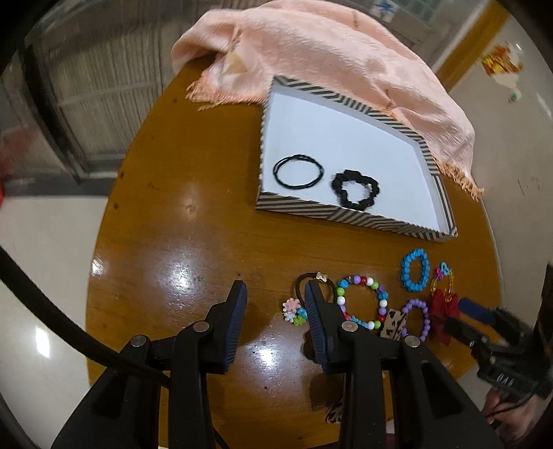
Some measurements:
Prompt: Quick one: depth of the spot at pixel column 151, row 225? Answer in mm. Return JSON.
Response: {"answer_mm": 187}

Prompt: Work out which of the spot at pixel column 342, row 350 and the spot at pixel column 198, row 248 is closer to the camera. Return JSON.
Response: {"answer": "spot at pixel column 342, row 350"}

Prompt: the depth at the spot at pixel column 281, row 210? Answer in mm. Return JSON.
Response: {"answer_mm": 216}

